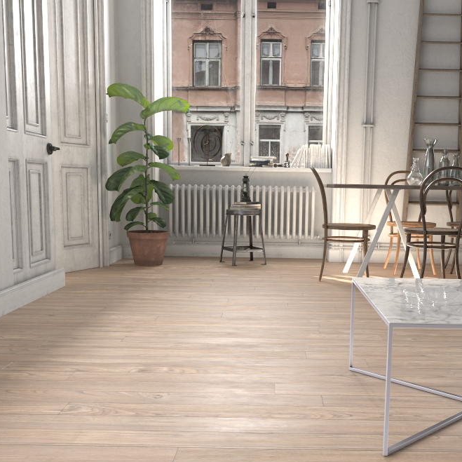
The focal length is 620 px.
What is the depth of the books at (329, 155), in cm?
652.9
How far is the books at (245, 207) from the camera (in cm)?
604.3
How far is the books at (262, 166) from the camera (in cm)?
653.2
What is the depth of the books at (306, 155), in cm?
655.0
